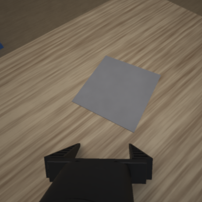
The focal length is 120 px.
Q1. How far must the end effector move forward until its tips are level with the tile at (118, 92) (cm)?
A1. 4.5 cm.

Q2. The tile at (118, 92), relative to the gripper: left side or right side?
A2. Right.

